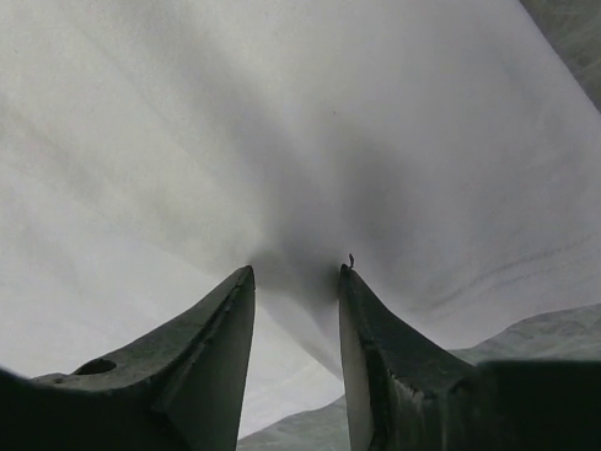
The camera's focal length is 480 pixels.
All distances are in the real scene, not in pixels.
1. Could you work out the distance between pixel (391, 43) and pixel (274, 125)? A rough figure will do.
3 centimetres.
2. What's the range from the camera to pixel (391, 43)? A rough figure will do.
11 centimetres.
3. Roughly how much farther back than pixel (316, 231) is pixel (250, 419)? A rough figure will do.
10 centimetres.
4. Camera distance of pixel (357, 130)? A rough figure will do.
12 centimetres.
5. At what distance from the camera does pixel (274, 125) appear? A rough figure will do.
12 centimetres.
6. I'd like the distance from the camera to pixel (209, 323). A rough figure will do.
10 centimetres.
